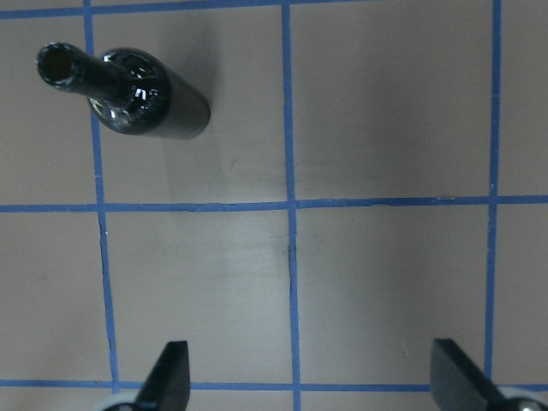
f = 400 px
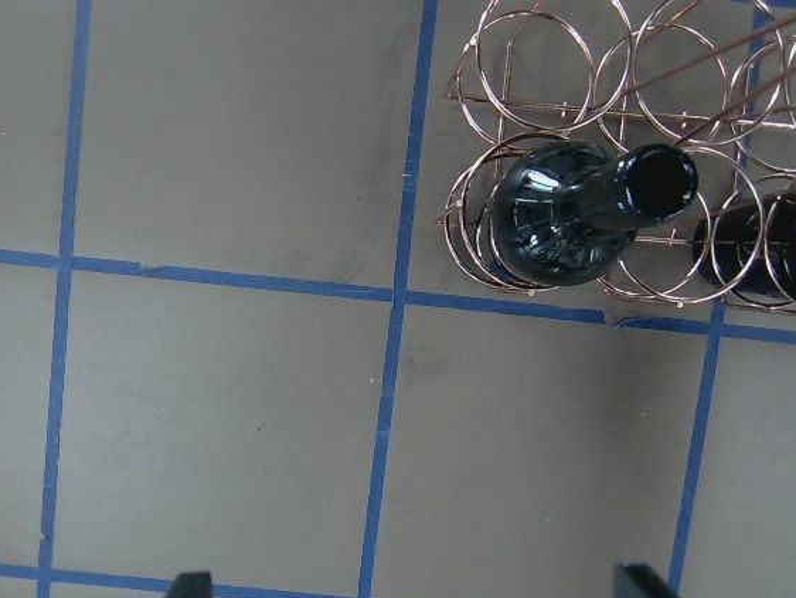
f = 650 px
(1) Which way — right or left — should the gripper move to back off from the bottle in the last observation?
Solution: Left.
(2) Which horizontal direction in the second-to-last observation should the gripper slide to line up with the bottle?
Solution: Left.
